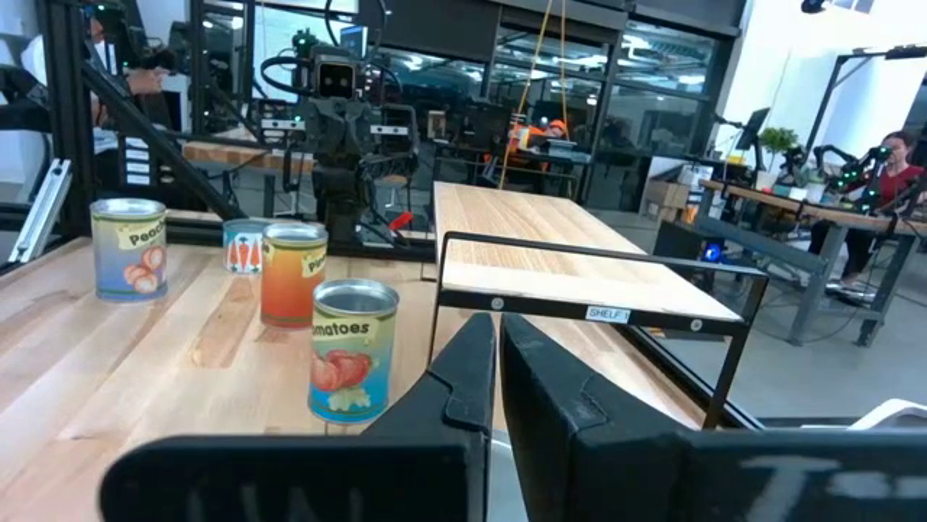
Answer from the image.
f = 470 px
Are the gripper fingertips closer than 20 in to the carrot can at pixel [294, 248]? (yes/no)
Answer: yes
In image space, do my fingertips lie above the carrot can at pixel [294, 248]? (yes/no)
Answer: no
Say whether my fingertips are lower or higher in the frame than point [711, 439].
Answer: higher
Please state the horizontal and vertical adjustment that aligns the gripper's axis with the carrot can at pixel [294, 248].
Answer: left: 6.9 in and down: 3.8 in
